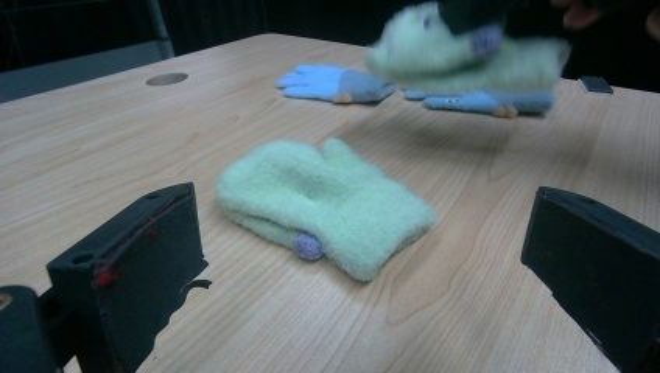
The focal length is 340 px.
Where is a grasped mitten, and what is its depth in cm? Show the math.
Position in the image: (458, 53)
Edges: (383, 35), (553, 84)
Apparent span = sqrt((553 - 383)^2 + (84 - 35)^2) = 177 px
True span: about 10.4 cm
Distance = focal length * true span / apparent span = 340 * 10.4 / 177 = 20.0 cm
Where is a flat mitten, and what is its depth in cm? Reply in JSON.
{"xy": [327, 204], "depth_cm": 18.0}
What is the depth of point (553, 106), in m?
0.314
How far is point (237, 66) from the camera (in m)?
0.452
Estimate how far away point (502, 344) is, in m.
0.132
